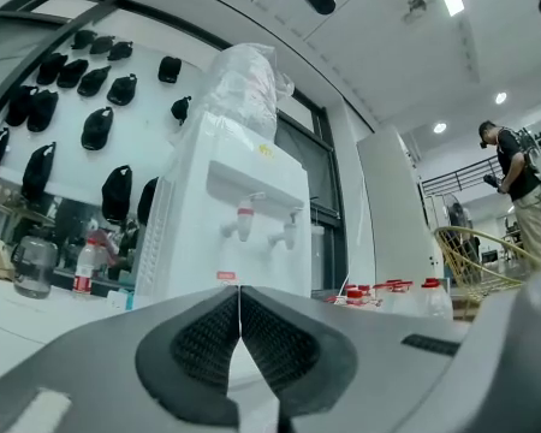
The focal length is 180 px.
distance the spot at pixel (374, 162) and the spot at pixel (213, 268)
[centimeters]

182

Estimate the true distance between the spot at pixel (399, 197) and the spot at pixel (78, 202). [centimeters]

209

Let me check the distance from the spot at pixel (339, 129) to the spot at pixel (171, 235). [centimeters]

223

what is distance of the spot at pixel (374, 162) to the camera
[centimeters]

161

